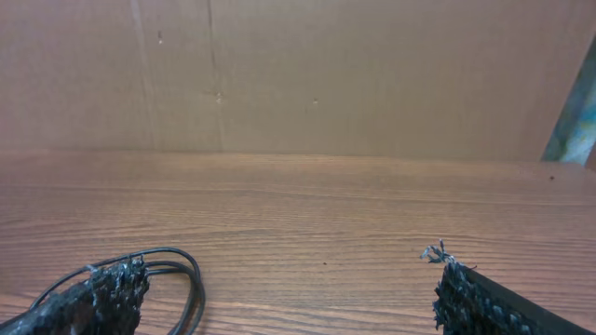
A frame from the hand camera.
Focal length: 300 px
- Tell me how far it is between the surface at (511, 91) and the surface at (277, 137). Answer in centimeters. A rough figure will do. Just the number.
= 46
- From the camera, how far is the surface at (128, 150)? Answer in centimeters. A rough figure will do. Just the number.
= 65
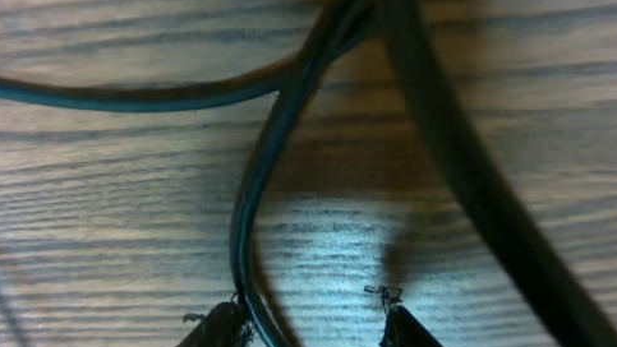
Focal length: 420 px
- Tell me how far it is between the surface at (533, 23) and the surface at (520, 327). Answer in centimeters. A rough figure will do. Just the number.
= 7
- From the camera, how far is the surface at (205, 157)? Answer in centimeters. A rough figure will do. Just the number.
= 9
